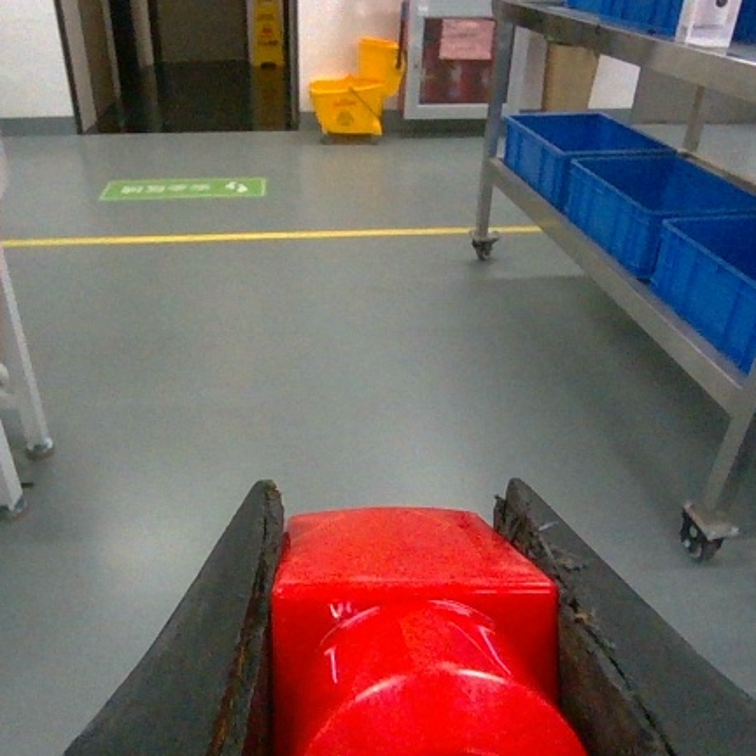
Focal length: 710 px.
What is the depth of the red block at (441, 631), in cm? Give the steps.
Physical size ≈ 2.8 cm
Opposite edges: (273, 631), (557, 631)
Apparent size = 557 - 273 = 284 px
Depth = focal length · physical size / apparent size = 710 · 2.8 / 284 = 7.0 cm
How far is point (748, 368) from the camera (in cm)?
127.8
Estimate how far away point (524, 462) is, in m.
1.671
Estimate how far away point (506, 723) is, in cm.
6.4
